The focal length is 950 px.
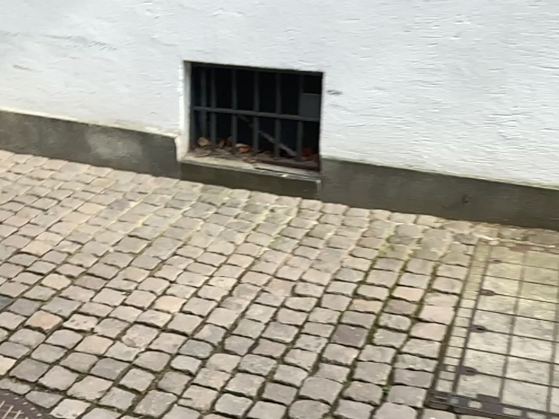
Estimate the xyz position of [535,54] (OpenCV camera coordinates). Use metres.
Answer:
(0.94, -0.56, 3.53)

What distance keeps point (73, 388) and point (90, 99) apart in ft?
5.91

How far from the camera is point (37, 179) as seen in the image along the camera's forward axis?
401 centimetres

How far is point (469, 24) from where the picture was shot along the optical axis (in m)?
3.58

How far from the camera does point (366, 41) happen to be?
3.71m

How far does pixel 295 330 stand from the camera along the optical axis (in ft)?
9.86

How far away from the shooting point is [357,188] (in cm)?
389

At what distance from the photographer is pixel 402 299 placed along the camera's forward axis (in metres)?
3.19

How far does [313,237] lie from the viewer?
362 cm

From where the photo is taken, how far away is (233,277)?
3.32 metres

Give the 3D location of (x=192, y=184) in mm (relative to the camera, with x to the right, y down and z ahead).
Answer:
(-367, -107, 4037)

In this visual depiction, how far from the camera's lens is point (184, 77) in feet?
13.1

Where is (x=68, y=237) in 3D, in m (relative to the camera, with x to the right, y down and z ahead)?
(-0.79, 0.10, 3.54)
